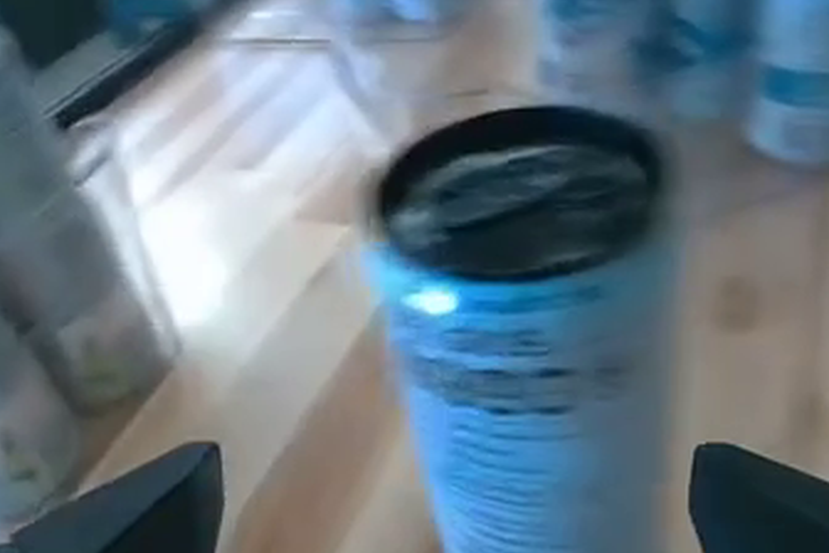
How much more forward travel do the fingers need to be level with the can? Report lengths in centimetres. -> 3.2
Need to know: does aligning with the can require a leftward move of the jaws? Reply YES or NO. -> NO
